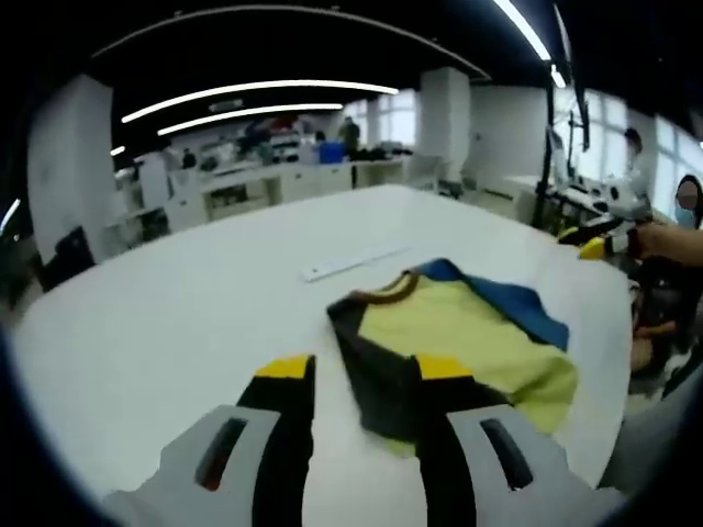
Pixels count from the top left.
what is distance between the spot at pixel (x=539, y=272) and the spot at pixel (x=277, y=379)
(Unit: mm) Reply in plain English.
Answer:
The spot at pixel (x=539, y=272) and the spot at pixel (x=277, y=379) are 552 mm apart.
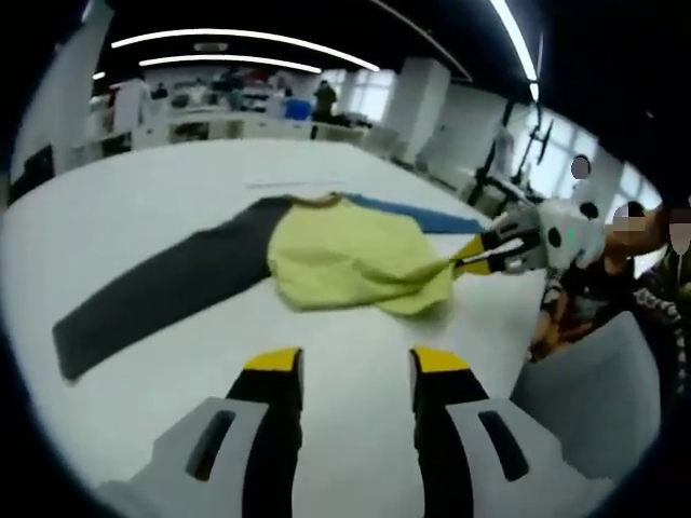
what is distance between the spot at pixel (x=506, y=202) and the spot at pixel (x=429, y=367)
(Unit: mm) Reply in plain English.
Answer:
The spot at pixel (x=506, y=202) and the spot at pixel (x=429, y=367) are 2181 mm apart.
